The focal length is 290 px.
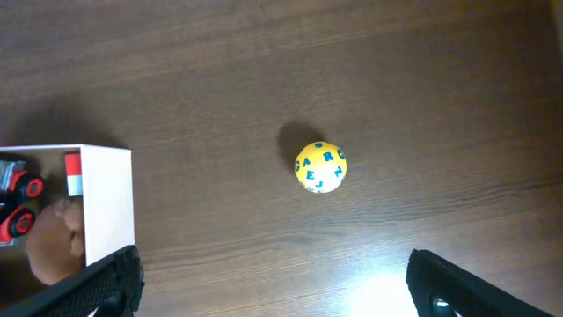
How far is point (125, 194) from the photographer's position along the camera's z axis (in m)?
0.376

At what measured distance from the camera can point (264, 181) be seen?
40.3 cm

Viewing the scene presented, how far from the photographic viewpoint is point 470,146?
0.416 m

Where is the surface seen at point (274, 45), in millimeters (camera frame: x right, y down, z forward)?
(-6, -162, 412)

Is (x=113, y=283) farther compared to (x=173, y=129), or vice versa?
(x=173, y=129)

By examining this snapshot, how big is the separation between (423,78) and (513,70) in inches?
5.47

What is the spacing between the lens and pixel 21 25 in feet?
1.313

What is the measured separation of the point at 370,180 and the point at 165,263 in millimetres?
311

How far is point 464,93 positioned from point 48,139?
60.2 cm

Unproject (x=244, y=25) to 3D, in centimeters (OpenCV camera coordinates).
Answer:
(-4.9, -19.1, 41.2)

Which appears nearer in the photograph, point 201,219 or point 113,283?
point 113,283

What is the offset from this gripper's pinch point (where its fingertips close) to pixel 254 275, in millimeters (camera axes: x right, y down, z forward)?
(-34, 130, 303)

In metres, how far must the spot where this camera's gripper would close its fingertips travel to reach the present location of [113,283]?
0.048

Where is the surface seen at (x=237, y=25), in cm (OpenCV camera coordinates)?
(-6.1, -19.1, 41.1)

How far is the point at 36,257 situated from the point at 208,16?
37.1cm

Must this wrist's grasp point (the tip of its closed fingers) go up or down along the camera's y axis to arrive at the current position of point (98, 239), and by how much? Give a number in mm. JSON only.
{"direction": "down", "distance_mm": 57}

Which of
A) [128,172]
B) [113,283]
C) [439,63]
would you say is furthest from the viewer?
[439,63]

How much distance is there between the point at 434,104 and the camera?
0.417m

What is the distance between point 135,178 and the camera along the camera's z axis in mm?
397

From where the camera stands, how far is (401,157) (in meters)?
0.412

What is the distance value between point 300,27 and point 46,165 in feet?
1.334

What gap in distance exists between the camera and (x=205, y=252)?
1.302ft

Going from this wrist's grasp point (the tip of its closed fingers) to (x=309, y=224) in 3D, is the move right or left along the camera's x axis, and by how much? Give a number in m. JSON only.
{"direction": "right", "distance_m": 0.043}

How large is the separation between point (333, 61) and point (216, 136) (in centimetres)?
20.1

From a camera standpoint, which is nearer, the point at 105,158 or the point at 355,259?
the point at 105,158

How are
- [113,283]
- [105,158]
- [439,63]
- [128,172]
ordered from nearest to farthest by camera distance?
[113,283] < [105,158] < [128,172] < [439,63]

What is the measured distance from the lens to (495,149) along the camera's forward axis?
0.417 m
